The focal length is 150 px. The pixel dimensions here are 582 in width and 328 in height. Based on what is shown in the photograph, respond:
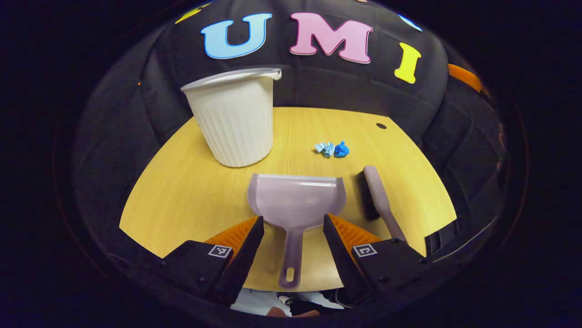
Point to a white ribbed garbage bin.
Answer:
(235, 119)

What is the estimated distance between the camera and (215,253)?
0.220ft

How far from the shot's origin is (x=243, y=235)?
105 millimetres

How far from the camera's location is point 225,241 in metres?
0.091

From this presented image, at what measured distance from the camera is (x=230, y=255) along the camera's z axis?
71 millimetres

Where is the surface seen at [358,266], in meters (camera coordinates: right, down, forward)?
(0.039, 0.066, 0.059)

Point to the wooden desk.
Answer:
(182, 191)

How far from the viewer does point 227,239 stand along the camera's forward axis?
94mm

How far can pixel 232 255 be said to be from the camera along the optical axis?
73 mm

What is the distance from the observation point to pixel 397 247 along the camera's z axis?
0.062 meters

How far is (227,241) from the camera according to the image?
9.1 centimetres

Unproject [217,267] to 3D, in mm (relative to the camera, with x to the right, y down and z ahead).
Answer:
(-41, 63, 54)

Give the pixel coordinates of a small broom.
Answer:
[376, 193]

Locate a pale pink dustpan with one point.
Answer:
(296, 200)
